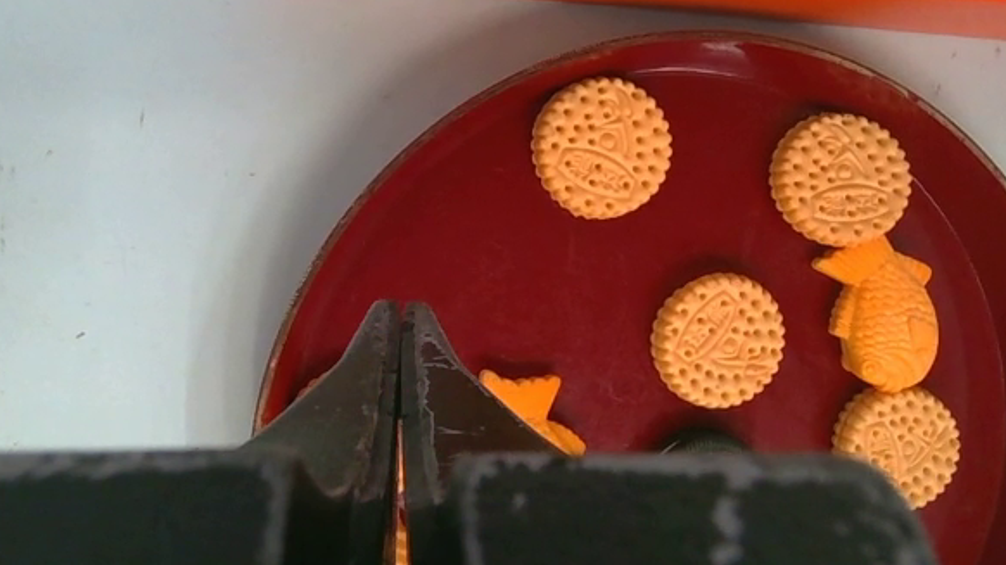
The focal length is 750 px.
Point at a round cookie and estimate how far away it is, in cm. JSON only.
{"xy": [602, 132], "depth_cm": 25.1}
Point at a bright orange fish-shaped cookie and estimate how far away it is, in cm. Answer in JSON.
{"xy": [882, 322], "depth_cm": 26.2}
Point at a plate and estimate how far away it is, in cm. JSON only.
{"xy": [545, 285], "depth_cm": 26.2}
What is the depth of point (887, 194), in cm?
26.0
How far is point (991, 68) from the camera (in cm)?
28.2
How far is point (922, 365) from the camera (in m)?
0.262
